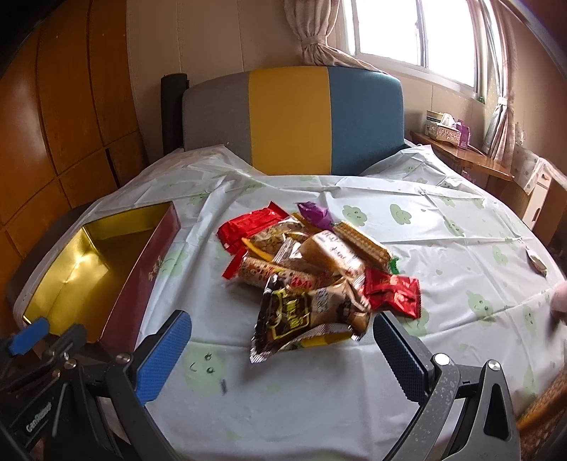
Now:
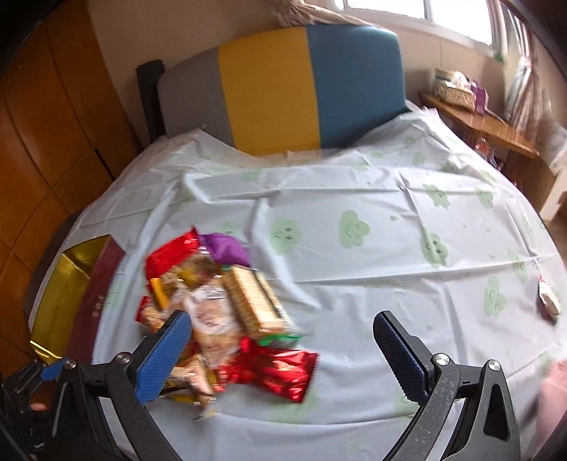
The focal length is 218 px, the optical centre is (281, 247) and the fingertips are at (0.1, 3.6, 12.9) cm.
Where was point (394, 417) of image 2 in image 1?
[477, 320]
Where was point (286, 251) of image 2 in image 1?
[361, 225]
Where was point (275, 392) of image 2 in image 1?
[400, 310]
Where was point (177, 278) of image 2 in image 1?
[278, 234]
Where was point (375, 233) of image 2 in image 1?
[415, 217]
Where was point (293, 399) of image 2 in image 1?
[414, 314]
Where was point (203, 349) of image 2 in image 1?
[343, 273]
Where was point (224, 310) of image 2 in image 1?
[346, 248]
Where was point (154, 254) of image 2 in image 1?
[232, 221]
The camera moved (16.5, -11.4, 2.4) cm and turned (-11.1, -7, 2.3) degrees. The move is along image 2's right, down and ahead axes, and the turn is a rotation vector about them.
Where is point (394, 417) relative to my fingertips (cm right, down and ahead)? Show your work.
In image 1: (477, 320)
Lens distortion: too large to triangulate
Depth by eye ≈ 14.0 cm
Right of the camera ≈ 10.8 cm
Down from the camera ≈ 16.4 cm
Offset = (right, down, depth) - fingertips = (10.8, 16.4, 14.0) - (0.1, 3.6, 12.9) = (10.7, 12.8, 1.1) cm
Would the fingertips close on that exact spot? no
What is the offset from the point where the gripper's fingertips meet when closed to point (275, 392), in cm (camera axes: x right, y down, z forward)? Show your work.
In image 1: (400, 310)
Lens distortion: too large to triangulate
Depth by eye ≈ 17.4 cm
Right of the camera ≈ -0.6 cm
Down from the camera ≈ 13.8 cm
Offset = (right, down, depth) - fingertips = (-0.6, 13.8, 17.4) - (0.1, 3.6, 12.9) = (-0.7, 10.2, 4.5) cm
Would the fingertips close on that exact spot? no
